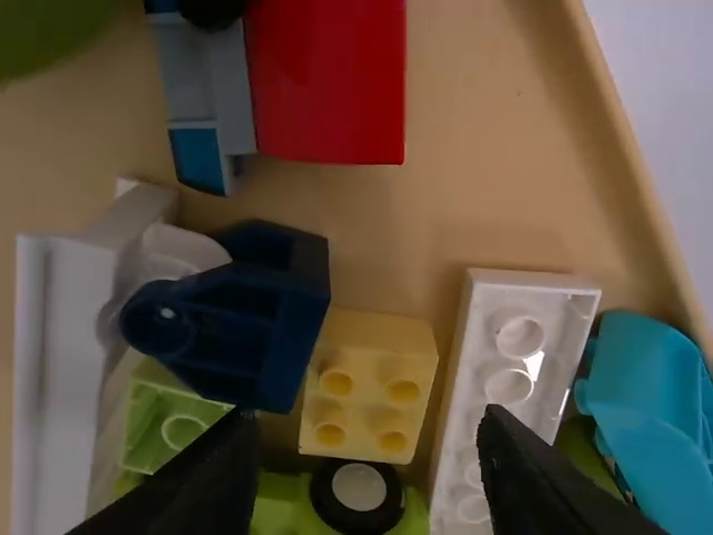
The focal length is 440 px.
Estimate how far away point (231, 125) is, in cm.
8.9
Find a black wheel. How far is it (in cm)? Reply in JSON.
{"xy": [357, 495], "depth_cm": 13.1}
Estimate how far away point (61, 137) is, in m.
0.105
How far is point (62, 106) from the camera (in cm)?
10.2
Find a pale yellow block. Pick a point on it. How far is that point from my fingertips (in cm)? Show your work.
Where the fingertips would meet: pixel (368, 429), depth ≈ 9.5 cm
Pale yellow block: pixel (368, 385), depth ≈ 11.1 cm
Forward = object depth − fingertip depth = 11.1 − 9.5 = 1.6 cm
Right of the fingertips ≈ 0.0 cm
Down from the fingertips ≈ -0.6 cm
Total distance = √(forward² + right² + down²) = √(1.6² + 0.0² + (-0.6)²) = 1.7 cm
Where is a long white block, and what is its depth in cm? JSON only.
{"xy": [507, 385], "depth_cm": 12.3}
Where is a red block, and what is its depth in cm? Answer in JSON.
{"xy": [329, 84], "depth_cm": 7.7}
